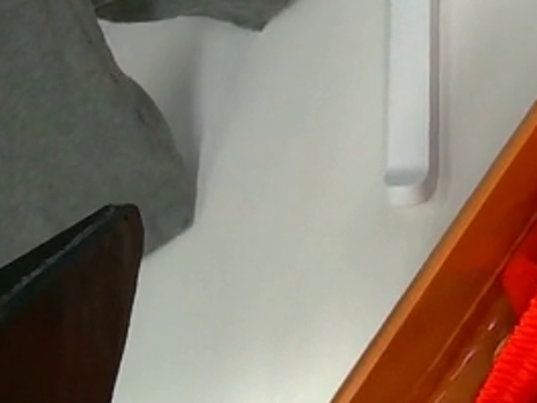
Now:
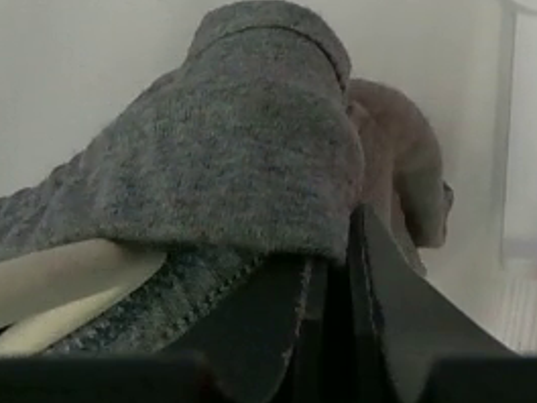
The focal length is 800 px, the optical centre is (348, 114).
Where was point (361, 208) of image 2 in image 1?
on the gripper
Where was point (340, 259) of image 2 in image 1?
on the gripper
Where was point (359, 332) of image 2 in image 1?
on the gripper
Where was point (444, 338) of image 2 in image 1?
on the gripper
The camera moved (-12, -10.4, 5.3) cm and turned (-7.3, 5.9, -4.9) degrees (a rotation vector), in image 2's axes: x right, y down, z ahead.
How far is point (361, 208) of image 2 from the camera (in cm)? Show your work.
Same point in image 1: it moves with the camera, so can't triangulate
Depth by eye ≈ 13.7 cm
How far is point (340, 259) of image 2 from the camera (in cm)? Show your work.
Same point in image 1: it moves with the camera, so can't triangulate
Depth by eye ≈ 11.3 cm
